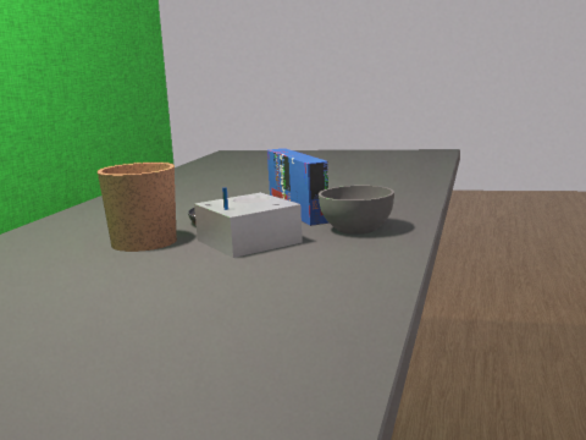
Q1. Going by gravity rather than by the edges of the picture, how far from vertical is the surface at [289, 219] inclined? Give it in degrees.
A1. 0

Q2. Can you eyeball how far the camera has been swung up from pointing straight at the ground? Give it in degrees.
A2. 76

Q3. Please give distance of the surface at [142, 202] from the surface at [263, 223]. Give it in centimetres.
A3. 15

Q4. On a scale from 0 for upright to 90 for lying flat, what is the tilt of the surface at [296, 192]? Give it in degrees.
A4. 0

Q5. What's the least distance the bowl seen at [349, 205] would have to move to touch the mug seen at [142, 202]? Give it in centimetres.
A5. 19

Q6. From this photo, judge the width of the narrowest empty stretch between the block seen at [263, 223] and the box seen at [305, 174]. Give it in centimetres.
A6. 5

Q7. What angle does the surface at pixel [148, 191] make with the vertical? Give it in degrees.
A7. 3

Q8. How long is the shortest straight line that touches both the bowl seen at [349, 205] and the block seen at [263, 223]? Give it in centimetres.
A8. 4

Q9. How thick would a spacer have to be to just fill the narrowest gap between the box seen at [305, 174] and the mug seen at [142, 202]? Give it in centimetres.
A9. 17

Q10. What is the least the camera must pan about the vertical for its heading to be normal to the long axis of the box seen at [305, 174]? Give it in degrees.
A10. 69

